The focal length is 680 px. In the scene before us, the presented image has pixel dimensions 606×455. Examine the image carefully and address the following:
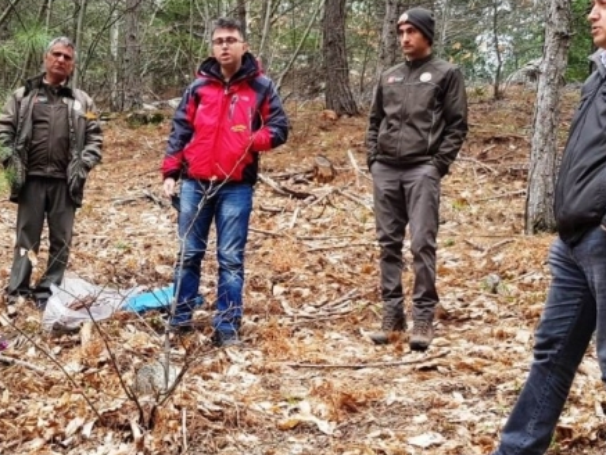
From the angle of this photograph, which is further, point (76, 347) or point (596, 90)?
point (76, 347)

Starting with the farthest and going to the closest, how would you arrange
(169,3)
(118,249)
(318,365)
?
(169,3) > (118,249) > (318,365)

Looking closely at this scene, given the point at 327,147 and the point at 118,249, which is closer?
the point at 118,249

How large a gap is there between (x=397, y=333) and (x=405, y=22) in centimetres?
224

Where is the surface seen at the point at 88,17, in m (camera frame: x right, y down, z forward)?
(-5.94, -5.82, 18.35)

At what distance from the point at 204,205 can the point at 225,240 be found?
11.8 inches

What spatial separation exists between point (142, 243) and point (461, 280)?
3545 millimetres

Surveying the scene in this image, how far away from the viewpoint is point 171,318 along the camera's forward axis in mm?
3678

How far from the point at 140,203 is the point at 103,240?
6.47 feet

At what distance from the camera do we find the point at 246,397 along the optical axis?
13.5ft

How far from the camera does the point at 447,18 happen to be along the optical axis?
1112 inches

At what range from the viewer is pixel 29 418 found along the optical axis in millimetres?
3754

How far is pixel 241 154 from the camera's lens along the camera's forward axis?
191 inches

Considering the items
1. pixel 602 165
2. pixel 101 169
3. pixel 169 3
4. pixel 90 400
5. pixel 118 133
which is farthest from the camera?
pixel 169 3

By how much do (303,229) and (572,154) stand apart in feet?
18.7

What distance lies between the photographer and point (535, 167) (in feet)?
24.6

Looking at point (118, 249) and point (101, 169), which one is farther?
point (101, 169)

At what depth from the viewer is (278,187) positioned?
1009cm

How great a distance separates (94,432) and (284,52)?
20.1 m

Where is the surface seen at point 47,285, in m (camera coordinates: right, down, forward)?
(-2.15, 0.48, 5.52)

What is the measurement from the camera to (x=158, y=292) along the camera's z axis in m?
5.69

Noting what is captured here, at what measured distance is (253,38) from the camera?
17636 millimetres

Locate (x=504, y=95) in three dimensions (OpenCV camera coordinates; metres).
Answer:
(5.48, -3.65, 19.66)
